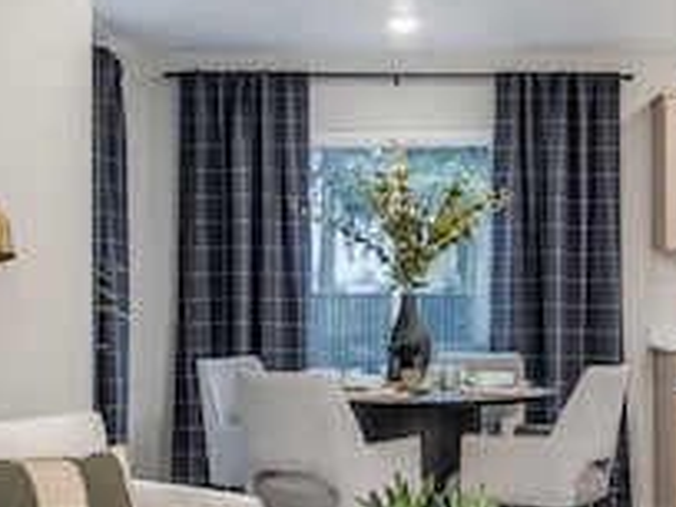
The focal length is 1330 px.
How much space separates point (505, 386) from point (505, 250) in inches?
68.3

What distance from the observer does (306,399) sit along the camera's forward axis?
4.76 meters

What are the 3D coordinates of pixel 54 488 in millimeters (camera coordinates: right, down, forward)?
(-740, 621, 3579)

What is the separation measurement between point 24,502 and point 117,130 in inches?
145

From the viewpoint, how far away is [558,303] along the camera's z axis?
7.04m

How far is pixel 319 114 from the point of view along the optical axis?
7.35 meters

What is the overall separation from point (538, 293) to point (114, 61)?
2.53 meters

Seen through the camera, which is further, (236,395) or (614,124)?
(614,124)

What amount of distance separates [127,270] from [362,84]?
1.62m

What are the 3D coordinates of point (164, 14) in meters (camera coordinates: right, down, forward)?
(-0.81, -1.13, 6.42)

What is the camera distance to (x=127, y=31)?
6854 millimetres

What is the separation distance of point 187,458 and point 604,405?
9.60 ft

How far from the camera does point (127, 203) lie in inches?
287

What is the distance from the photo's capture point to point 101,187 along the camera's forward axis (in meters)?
6.70

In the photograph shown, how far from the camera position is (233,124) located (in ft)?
23.7

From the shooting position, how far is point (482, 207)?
5.40 metres

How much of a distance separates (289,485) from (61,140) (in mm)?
1529

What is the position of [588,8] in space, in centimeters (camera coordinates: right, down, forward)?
(117, -114, 614)

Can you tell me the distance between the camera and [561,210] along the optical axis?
7.07m
